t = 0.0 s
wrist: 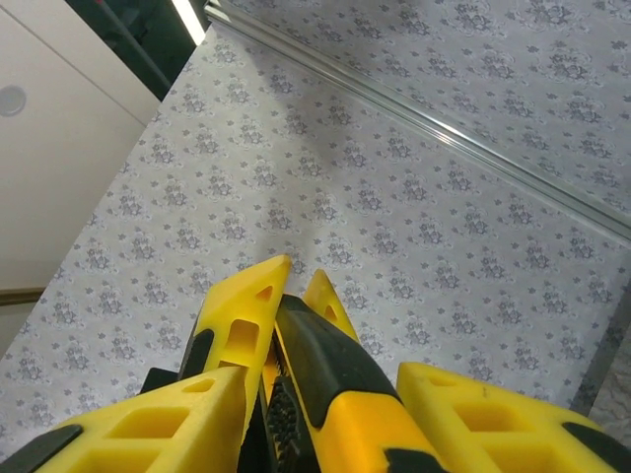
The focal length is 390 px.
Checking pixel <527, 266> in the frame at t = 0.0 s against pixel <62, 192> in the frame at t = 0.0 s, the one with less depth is pixel <527, 266> in the frame at t = 0.0 s.
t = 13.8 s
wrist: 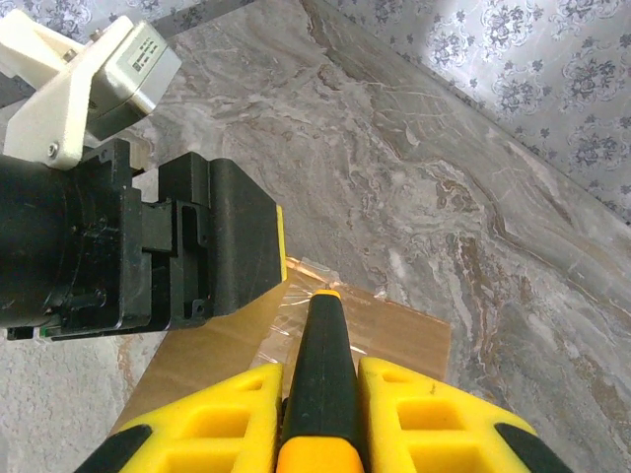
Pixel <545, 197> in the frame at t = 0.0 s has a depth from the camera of 71.6 cm.
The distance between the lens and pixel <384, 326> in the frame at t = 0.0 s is 70.1 cm.
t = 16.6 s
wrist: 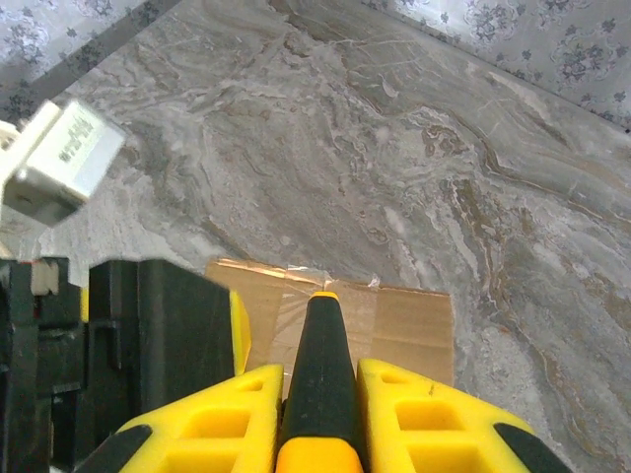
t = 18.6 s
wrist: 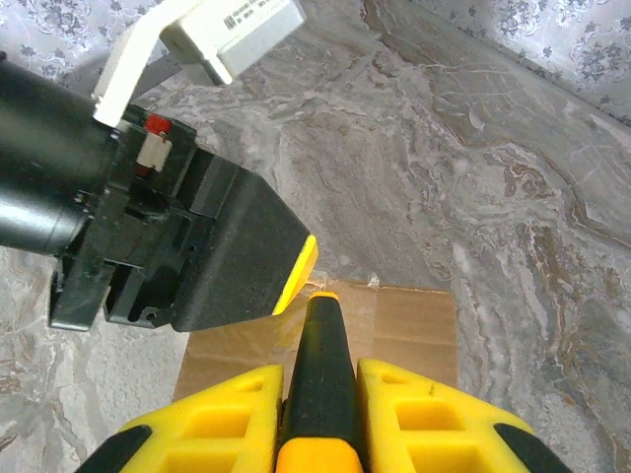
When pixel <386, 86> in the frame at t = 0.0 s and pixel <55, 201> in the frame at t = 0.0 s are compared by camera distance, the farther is pixel <55, 201> in the frame at t = 0.0 s.
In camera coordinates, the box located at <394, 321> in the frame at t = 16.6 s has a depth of 19.3 cm.
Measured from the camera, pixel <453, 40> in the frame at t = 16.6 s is 51.9 cm away.
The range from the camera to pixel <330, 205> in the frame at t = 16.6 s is 41.0 cm.
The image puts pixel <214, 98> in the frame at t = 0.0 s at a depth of 74.5 cm.
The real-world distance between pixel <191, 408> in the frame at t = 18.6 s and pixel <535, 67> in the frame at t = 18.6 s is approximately 58.4 cm.
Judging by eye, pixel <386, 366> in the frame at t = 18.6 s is 8.6 cm from the camera.
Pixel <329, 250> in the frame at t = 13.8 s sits 39.5 cm from the camera.
